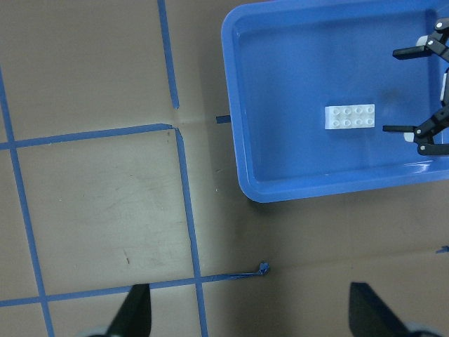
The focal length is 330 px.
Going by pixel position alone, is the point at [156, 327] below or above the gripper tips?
below

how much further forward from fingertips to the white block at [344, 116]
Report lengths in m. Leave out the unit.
0.310

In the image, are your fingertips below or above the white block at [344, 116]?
below

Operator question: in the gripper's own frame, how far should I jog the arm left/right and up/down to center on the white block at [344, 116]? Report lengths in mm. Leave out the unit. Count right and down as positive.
[+150, -98]

